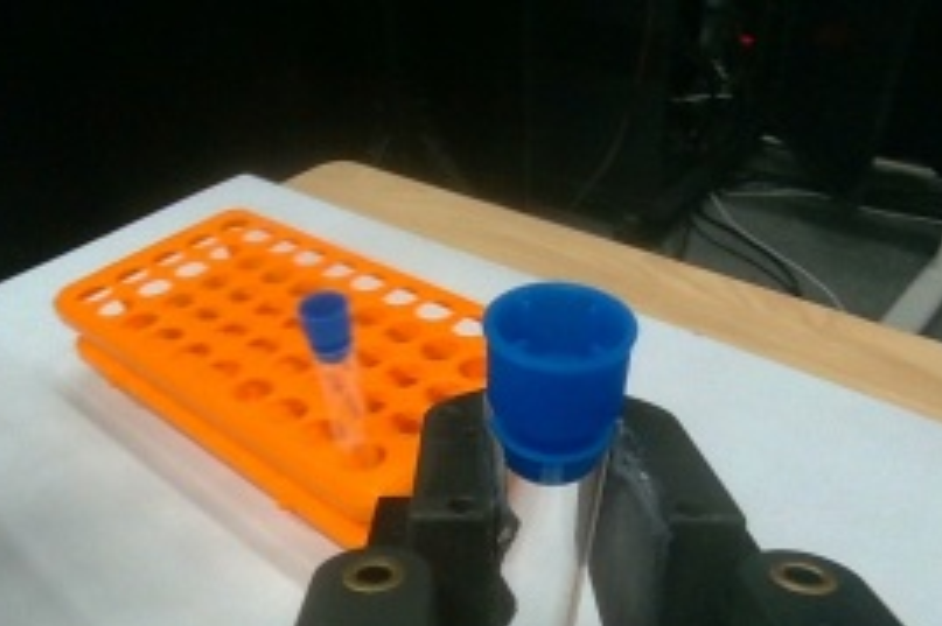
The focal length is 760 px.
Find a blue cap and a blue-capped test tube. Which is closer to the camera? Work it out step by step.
Blue cap: pixel (558, 326), depth: about 7.5 cm
Blue-capped test tube: pixel (327, 306), depth: about 23.6 cm
Comparison: 7.5 < 23.6
Closer: blue cap
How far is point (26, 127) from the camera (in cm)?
98.7
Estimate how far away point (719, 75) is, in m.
1.776
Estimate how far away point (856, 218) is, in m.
1.781
